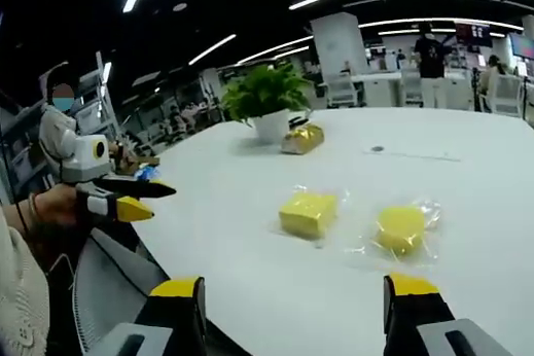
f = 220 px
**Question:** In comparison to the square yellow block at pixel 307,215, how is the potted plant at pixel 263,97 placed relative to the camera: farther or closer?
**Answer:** farther

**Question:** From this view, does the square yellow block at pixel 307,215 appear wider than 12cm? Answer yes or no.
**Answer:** no

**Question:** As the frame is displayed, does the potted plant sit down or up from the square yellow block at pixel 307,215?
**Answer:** up

